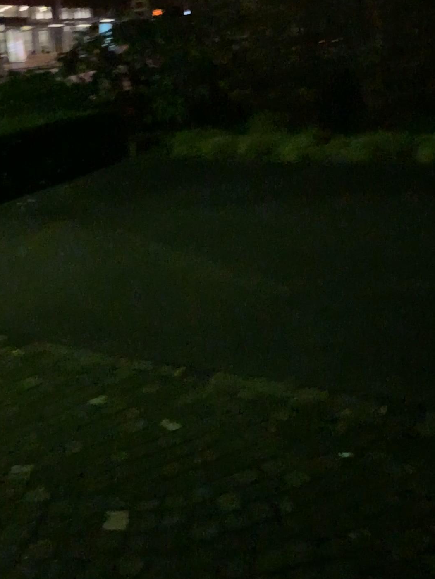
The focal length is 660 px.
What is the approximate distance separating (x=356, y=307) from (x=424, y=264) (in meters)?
0.93

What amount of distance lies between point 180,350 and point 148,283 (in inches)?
43.3

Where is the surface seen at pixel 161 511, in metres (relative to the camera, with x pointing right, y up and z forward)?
(-0.19, -0.74, 2.22)

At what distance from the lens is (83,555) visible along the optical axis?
6.75 ft

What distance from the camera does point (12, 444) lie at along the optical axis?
264cm

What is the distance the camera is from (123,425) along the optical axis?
275 centimetres

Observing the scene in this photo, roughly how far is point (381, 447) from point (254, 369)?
81 centimetres

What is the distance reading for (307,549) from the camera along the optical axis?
2.04 m

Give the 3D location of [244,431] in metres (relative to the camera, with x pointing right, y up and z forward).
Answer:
(0.11, -0.57, 2.66)

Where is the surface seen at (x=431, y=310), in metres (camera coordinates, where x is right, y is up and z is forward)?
(1.20, -0.12, 3.72)

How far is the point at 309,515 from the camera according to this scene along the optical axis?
2184 mm

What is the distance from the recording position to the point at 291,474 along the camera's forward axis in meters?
2.38

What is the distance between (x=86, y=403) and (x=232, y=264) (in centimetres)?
200

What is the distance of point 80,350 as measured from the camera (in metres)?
3.44

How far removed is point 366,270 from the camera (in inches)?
173

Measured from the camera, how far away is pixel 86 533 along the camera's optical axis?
2.14 metres
